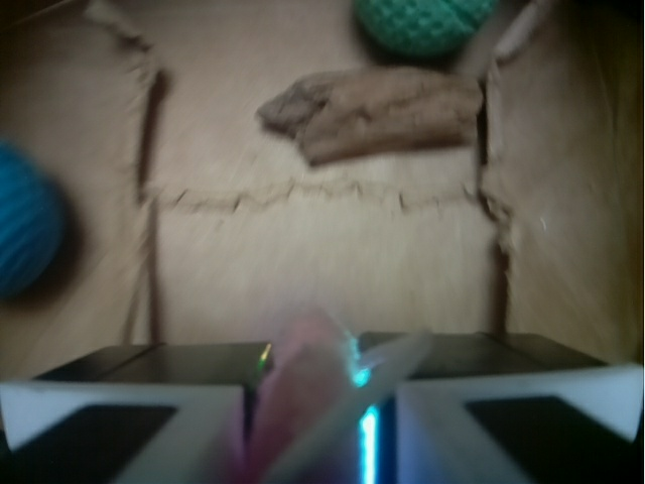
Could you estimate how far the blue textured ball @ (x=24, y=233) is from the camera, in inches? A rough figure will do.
The blue textured ball @ (x=24, y=233) sits 3 in from the camera.
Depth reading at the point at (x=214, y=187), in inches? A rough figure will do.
In camera coordinates, the point at (x=214, y=187) has a depth of 4 in.
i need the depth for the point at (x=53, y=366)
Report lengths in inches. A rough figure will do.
The scene depth at the point at (x=53, y=366) is 4 in.
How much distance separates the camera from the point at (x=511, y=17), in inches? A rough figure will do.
Seen from the camera, the point at (x=511, y=17) lies at a depth of 4 in.
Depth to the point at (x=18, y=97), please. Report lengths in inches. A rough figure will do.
From the lens, the point at (x=18, y=97) is about 4 in away.
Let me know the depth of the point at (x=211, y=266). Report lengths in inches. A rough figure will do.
Looking through the camera, the point at (x=211, y=266) is about 4 in away.
